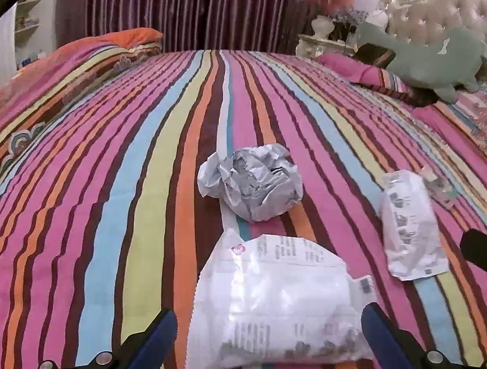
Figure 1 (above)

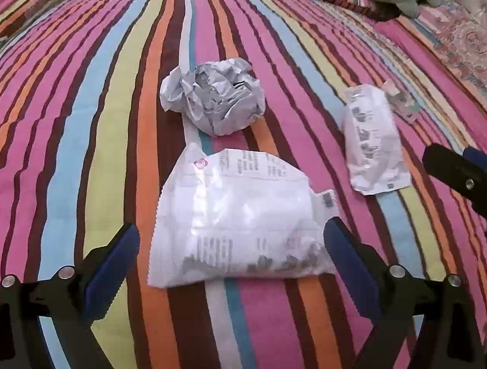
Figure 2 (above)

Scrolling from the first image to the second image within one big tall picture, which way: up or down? down
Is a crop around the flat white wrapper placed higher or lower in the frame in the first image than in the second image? lower
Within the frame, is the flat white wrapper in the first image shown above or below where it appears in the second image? below
